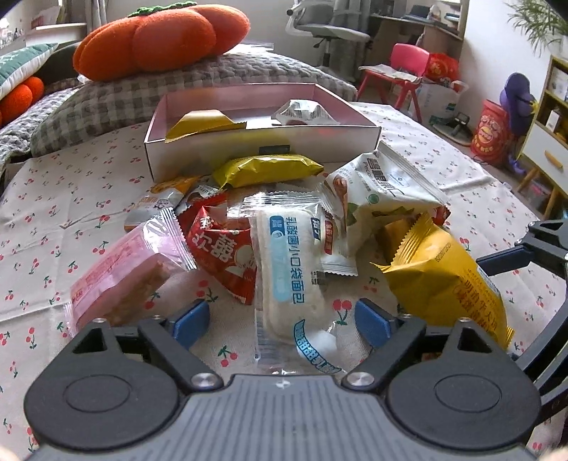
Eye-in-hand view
Give me the depth of the red packet at pixel (x=220, y=248). Give it in centimeters. Answer: 15.6 cm
depth from camera for the white bread packet at pixel (x=288, y=280)
Give it in centimeters. Answer: 14.0 cm
I'd like the distance from the camera to the yellow packet at pixel (x=202, y=124). Give it in centimeters. Answer: 22.4 cm
So how far away from us is the white nut packet at pixel (x=380, y=192) in this picture in centimeters? Answer: 16.2 cm
Assess if the spot at (x=347, y=320) is at a larger distance from the camera than the orange plush pumpkin at pixel (x=160, y=39). (yes/no) Answer: no
Which one is less deep in the scene, the pink-lined box at pixel (x=263, y=145) or the pink wafer packet at pixel (x=121, y=280)? Answer: the pink wafer packet
